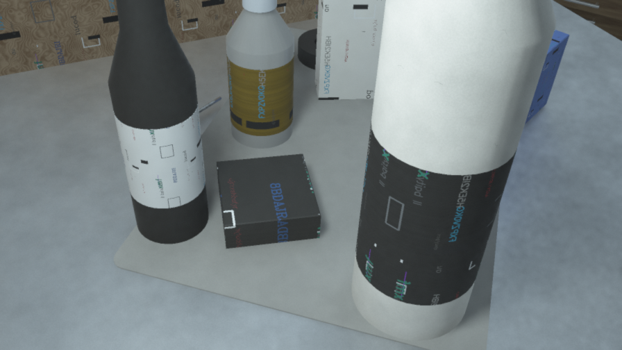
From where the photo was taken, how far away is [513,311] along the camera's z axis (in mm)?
469

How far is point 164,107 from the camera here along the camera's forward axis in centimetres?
42.4

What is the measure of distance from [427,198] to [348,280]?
149 mm

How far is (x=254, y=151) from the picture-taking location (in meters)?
0.603

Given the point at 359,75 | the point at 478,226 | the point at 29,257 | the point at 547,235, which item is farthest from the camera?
the point at 359,75

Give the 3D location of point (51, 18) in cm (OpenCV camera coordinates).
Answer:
(-38.3, -23.1, 92.2)

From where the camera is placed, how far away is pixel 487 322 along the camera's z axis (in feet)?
1.504

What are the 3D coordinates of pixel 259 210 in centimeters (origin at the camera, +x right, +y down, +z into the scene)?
(-4.1, 2.9, 50.1)

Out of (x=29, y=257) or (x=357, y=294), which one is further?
(x=29, y=257)

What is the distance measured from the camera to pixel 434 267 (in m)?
0.393

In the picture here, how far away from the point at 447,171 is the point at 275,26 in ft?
0.848

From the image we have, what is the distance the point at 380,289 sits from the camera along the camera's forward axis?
0.425 metres

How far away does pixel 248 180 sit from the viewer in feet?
1.732

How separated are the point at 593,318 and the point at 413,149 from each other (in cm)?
23.3

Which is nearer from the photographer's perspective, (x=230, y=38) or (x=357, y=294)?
(x=357, y=294)

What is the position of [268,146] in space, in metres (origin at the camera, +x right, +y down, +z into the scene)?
(-0.042, -0.027, 0.606)

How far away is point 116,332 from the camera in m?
0.442

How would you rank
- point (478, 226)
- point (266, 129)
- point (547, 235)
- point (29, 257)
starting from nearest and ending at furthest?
point (478, 226)
point (29, 257)
point (547, 235)
point (266, 129)

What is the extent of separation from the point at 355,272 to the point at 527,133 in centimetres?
29.1

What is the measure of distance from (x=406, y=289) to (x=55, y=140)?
1.257 ft

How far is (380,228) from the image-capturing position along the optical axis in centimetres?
39.4

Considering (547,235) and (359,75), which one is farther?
(359,75)

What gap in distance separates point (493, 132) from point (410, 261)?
0.106 meters
